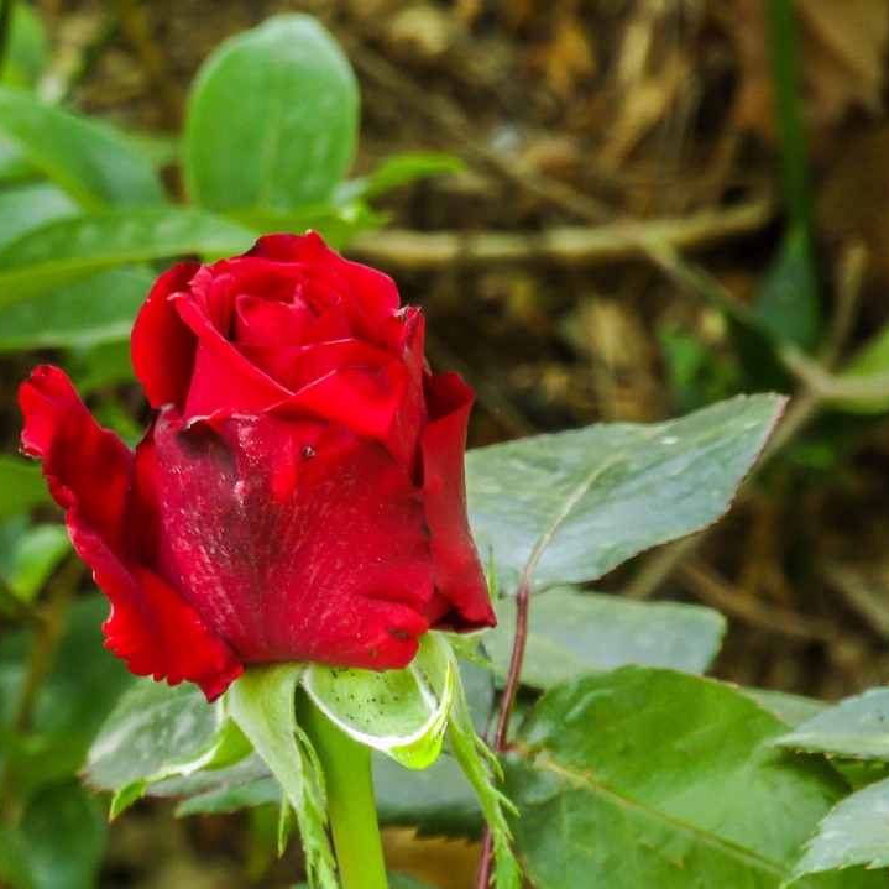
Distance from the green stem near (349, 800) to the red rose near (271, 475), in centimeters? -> 4.0 centimeters
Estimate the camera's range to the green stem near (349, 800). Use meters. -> 0.226 meters
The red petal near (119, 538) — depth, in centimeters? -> 22.0 centimeters
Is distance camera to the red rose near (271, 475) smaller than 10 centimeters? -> No
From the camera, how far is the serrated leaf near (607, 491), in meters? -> 0.263 meters
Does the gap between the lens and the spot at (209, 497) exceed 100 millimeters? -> Yes
